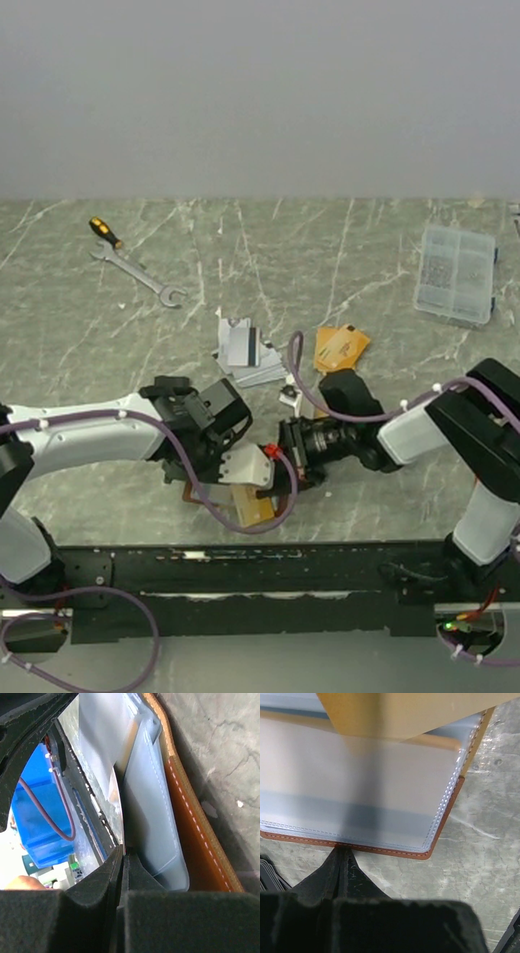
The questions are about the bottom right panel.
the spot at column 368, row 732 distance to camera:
90 mm
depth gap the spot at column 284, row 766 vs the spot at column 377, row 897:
23 mm
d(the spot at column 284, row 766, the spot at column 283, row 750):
7 mm
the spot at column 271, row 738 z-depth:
90 mm
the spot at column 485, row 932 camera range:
207 mm
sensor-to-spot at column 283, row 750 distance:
93 mm
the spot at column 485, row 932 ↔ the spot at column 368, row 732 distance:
193 mm
